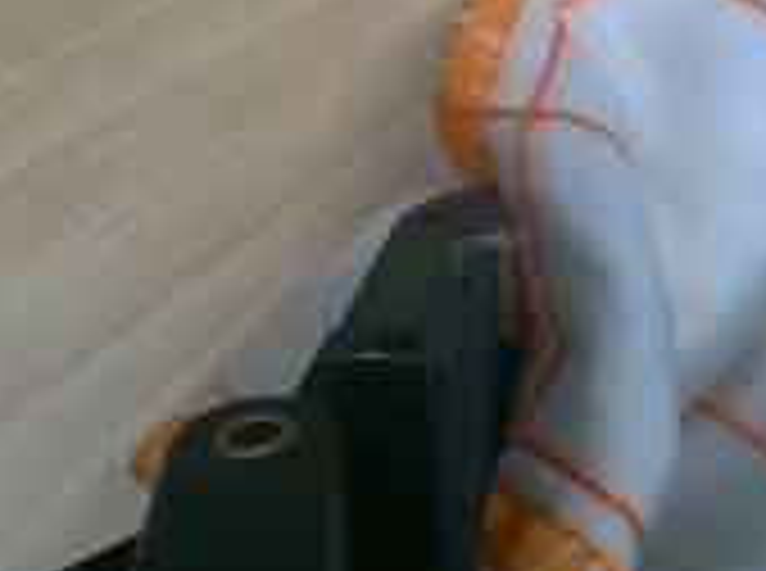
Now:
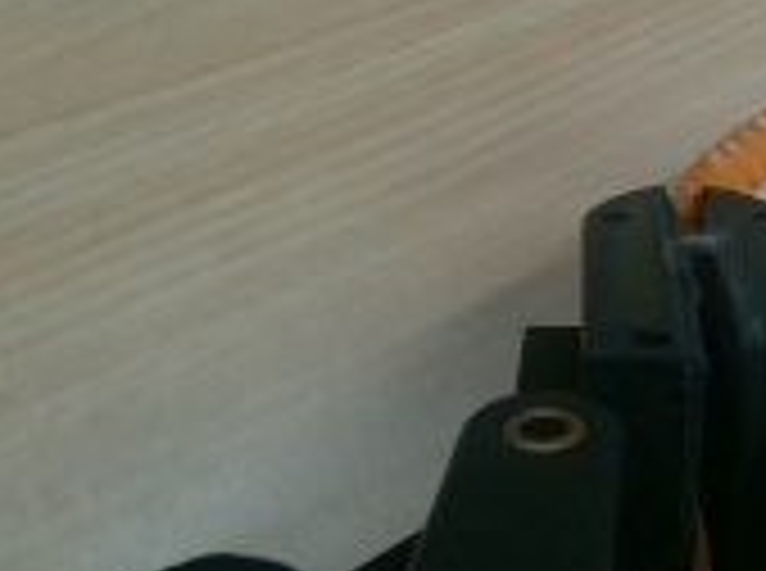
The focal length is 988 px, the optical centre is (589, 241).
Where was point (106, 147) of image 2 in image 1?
out of view
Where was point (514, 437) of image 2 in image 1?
on the gripper
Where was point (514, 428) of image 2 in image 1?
on the gripper
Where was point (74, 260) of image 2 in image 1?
out of view
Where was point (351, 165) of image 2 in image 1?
out of view
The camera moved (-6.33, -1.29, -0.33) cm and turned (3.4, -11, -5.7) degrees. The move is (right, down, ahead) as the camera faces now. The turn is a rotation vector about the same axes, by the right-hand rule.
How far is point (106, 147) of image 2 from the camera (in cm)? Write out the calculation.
Match in image 1: out of view, so can't triangulate
Depth by eye ≈ 14.5 cm
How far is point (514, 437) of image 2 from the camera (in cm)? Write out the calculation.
Match in image 1: it moves with the camera, so can't triangulate
Depth by eye ≈ 7.4 cm
